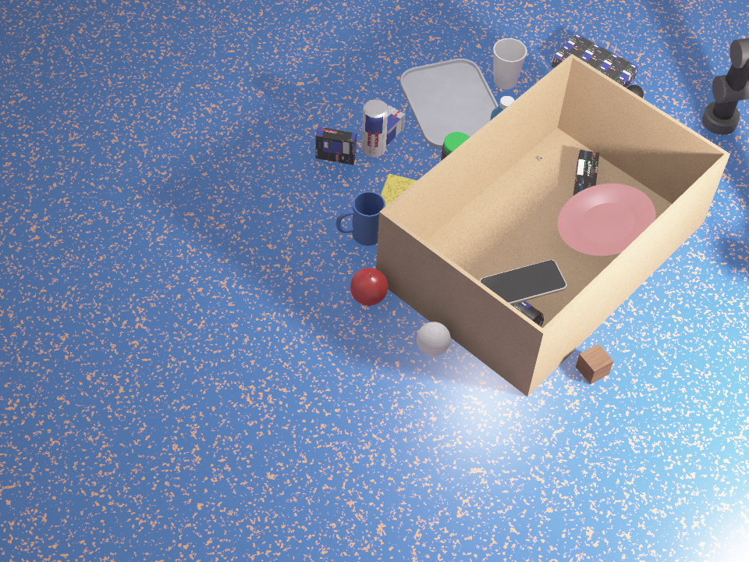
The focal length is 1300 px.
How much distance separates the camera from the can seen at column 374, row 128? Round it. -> 2.8m
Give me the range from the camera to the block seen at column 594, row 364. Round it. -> 2.5m
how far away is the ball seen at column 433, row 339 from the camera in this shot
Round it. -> 2.5m
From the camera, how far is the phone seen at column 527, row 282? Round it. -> 2.6m
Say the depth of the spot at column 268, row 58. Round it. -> 3.0m
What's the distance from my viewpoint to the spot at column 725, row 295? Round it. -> 2.7m
